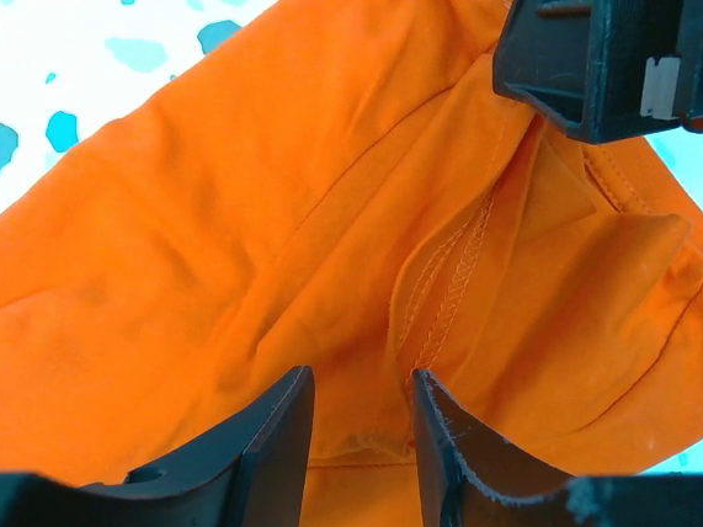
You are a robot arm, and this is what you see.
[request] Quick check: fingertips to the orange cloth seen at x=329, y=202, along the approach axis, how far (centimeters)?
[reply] 6.6 cm
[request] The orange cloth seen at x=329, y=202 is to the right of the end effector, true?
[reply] no
